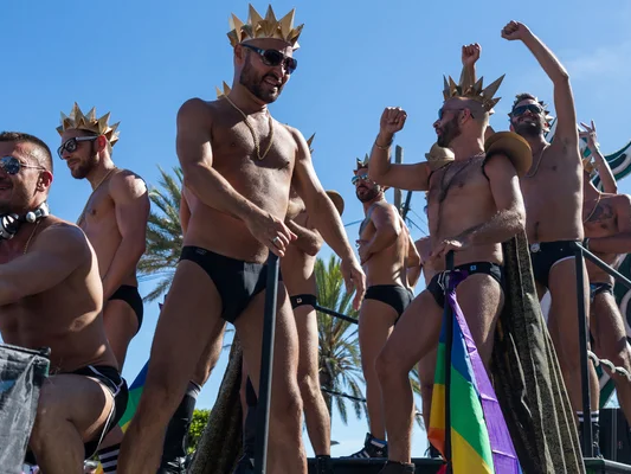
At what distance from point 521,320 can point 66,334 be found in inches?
111

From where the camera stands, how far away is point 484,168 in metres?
5.81

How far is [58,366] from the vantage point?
12.6 ft

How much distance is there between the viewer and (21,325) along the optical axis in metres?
3.86

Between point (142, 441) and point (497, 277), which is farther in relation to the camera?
point (497, 277)

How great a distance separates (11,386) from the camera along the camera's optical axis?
288cm

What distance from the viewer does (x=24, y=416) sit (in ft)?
9.63

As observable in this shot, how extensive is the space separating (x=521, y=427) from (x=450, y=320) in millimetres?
883

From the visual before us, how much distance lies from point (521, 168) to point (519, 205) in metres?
0.33

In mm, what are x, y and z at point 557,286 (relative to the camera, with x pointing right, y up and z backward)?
(1673, -340, -6679)

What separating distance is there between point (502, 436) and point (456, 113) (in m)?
2.25

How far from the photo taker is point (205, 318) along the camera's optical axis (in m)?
4.59

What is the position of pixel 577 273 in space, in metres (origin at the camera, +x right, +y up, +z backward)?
(1.69, -0.23, -6.22)

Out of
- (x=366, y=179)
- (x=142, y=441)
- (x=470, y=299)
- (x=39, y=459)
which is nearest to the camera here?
(x=39, y=459)

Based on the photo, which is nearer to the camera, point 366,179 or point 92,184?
point 92,184

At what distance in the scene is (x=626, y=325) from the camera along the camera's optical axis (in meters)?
14.1

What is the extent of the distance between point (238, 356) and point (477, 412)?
2113mm

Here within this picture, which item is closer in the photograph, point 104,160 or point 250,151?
point 250,151

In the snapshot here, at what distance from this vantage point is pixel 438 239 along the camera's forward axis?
19.0 ft

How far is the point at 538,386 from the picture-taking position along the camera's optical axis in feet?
18.2

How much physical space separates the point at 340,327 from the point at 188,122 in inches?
756

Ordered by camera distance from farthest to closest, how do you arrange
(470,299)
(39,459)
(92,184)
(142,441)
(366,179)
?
(366,179) > (92,184) > (470,299) > (142,441) > (39,459)

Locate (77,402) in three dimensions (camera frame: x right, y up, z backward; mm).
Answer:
(-893, -620, -3620)
